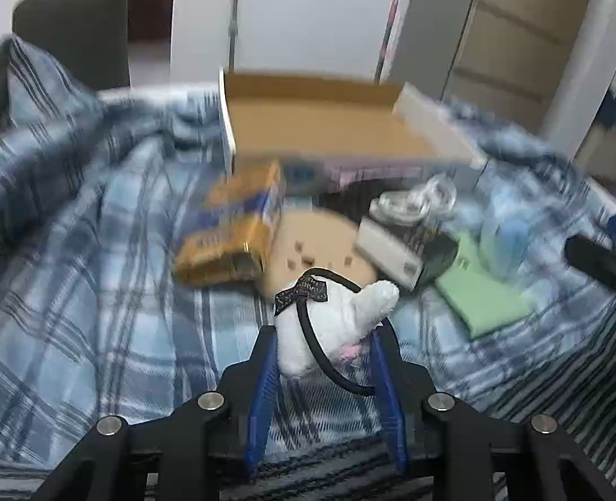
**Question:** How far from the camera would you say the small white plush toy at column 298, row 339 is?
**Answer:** Around 116 millimetres.

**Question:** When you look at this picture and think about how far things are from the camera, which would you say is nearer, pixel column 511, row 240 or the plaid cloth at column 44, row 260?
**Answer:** The plaid cloth at column 44, row 260.

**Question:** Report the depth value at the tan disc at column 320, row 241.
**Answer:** Around 220 millimetres.

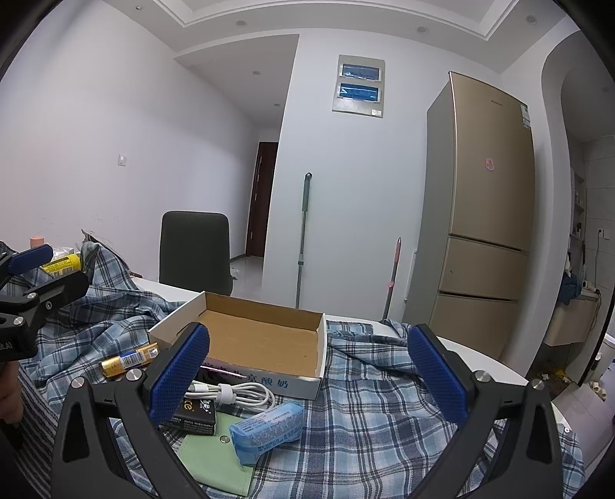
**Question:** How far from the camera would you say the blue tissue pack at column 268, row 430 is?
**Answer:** Around 154 millimetres.

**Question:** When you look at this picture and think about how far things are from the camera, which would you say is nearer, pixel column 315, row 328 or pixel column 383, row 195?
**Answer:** Pixel column 315, row 328.

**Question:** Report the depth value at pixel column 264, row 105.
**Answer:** Around 2921 millimetres.

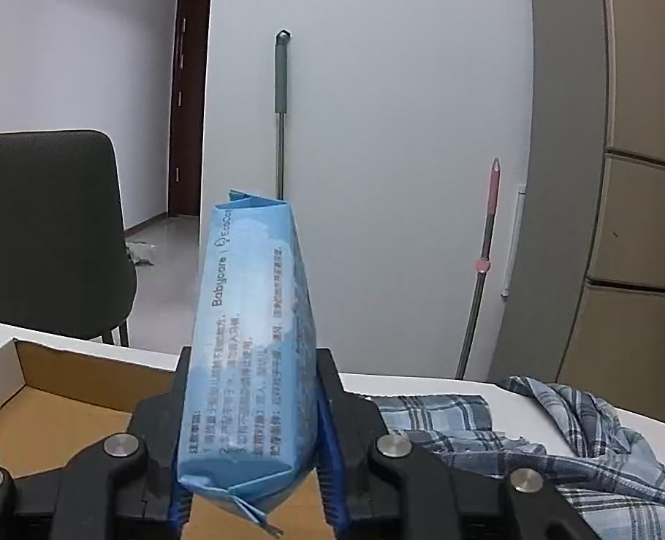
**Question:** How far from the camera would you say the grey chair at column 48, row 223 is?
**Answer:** Around 840 millimetres.

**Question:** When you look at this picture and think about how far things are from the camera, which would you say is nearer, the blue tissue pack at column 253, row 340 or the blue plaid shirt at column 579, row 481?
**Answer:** The blue tissue pack.

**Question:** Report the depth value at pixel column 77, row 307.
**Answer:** Around 960 millimetres.

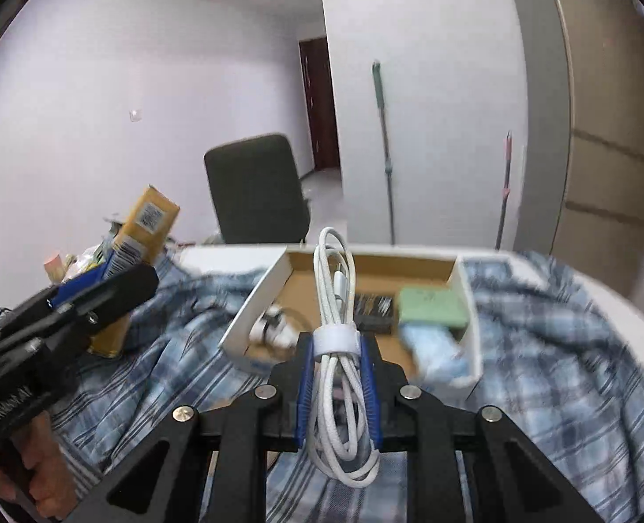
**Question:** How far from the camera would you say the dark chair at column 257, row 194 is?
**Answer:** Around 1048 millimetres.

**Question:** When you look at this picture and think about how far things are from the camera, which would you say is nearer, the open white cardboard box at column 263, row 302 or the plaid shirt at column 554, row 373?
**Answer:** The plaid shirt.

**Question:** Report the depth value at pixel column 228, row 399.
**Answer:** Around 234 millimetres.

